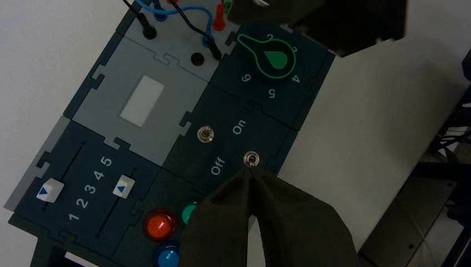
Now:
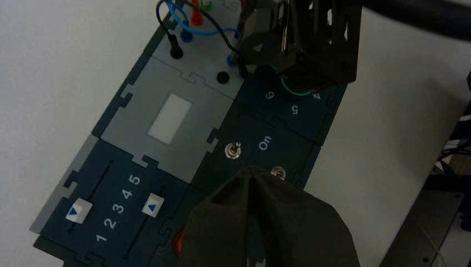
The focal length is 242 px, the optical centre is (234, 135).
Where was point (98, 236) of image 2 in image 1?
[70, 215]
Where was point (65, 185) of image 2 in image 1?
[38, 165]
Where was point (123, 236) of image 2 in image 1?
[95, 216]
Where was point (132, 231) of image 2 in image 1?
[104, 211]
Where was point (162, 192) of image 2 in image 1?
[133, 174]
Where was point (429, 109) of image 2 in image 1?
[423, 95]
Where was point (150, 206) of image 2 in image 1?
[119, 187]
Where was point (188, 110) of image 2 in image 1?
[161, 92]
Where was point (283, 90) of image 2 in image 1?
[259, 73]
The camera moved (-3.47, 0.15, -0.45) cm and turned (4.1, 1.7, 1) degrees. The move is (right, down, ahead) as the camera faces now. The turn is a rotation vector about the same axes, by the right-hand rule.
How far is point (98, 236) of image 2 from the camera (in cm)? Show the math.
In image 1: (70, 215)
Lens distortion: small
Corrected for the turn = (70, 215) rotated by (-4.1, -1.7, -1) degrees = (56, 240)
Shift in x = 56 − 98 = -42 px
Pixels from centre = 56 − 234 = -178 px
Depth = (focal length × move right − pixels from centre × move ahead) / shift = (242 × (-3.47) − (-178) × (-0.45)) / (-42) = (-839.74 − 80.1) / (-42) = -919.84 / (-42) = 21.9 cm
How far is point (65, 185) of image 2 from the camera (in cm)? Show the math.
In image 1: (38, 165)
Lens distortion: small
Corrected for the turn = (38, 165) rotated by (-4.1, -1.7, -1) degrees = (24, 187)
Shift in x = 24 − 65 = -41 px
Pixels from centre = 24 − 234 = -210 px
Depth = (focal length × move right − pixels from centre × move ahead) / shift = (242 × (-3.47) − (-210) × (-0.45)) / (-41) = (-839.74 − 94.5) / (-41) = -934.24 / (-41) = 22.8 cm
